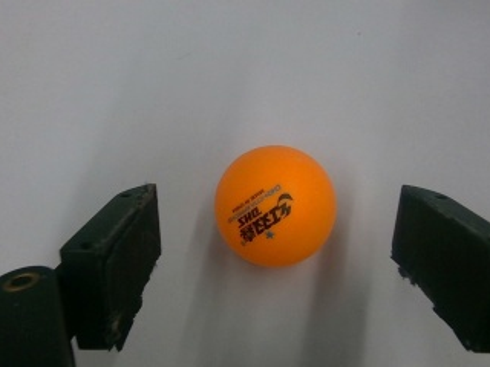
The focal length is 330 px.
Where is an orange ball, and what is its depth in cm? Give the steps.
Location: (276, 196)
Edges: (215, 205), (336, 205)
Span in the image = 336 - 215 = 121 px
Physical span ≈ 3.9 cm
Distance from the camera = focal length × physical span / span in the image = 330 × 3.9 / 121 = 10.6 cm
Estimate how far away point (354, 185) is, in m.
0.137
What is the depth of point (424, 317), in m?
0.117
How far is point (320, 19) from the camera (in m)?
0.171
